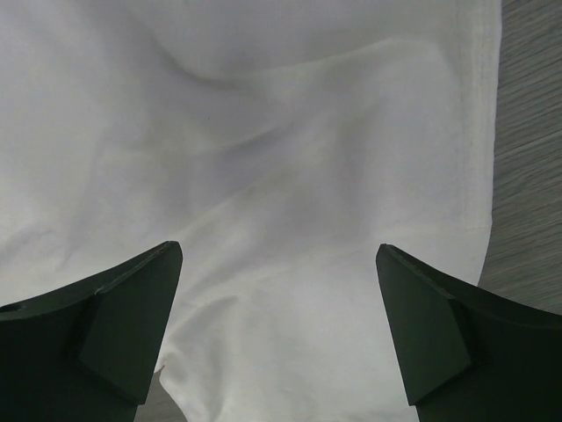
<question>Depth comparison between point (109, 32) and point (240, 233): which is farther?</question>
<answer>Point (240, 233)</answer>
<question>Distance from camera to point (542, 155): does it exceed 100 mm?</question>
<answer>Yes</answer>
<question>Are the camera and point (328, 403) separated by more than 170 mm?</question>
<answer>Yes</answer>
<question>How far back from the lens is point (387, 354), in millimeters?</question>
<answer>Around 231 mm</answer>
